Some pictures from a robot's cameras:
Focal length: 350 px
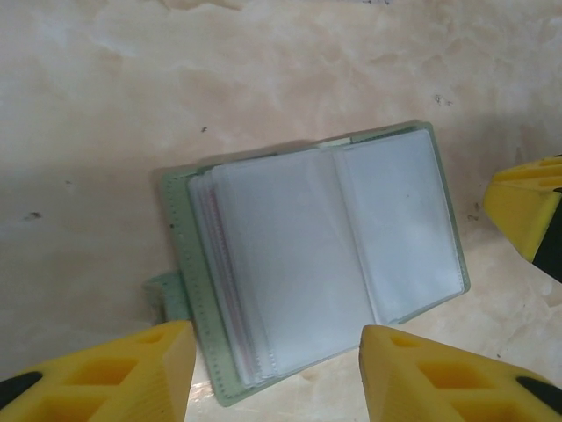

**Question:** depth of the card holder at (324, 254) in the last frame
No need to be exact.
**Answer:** About 0.17 m.

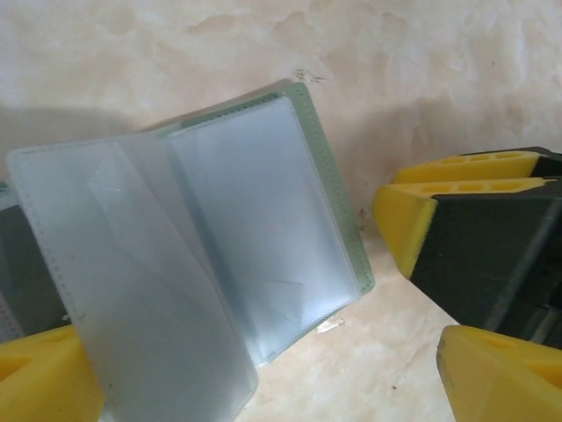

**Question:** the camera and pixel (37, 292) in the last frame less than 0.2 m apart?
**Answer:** Yes.

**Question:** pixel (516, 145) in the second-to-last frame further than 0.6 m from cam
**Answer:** No.

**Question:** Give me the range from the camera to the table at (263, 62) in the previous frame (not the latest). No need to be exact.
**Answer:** About 0.17 m.

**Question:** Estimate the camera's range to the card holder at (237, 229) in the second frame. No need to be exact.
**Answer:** About 0.14 m.

